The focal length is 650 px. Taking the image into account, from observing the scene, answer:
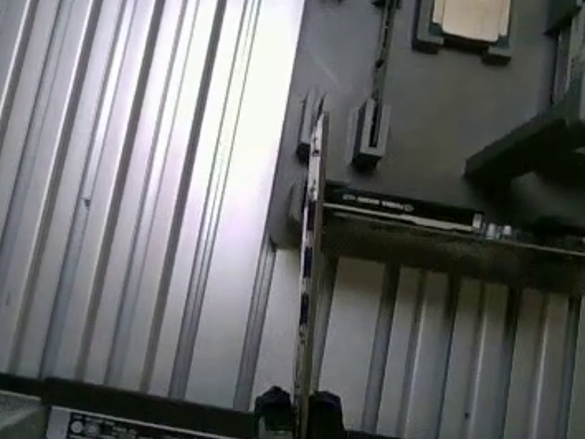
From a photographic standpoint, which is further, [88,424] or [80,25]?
[80,25]

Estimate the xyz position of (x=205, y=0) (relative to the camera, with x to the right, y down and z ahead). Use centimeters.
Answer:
(-5.7, -14.4, 42.6)

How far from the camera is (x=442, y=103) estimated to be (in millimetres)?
427

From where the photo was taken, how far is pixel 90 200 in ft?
1.296

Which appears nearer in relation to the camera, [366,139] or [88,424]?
[88,424]

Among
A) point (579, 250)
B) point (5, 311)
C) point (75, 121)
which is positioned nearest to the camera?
point (579, 250)

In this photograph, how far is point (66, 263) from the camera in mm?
385

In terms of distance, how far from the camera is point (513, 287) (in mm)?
422

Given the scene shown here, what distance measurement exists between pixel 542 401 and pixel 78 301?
292mm

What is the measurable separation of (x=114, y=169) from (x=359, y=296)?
0.564ft

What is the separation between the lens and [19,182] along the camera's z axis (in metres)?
0.393

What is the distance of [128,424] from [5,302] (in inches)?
4.08

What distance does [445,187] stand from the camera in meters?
0.417

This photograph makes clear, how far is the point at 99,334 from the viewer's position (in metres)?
0.380

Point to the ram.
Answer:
[308, 259]

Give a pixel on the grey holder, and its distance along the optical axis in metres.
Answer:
(445,111), 0.426 metres

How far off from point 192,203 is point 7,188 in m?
0.114

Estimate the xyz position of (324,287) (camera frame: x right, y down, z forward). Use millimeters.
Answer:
(20, 43, 406)

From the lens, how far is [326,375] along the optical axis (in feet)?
1.302
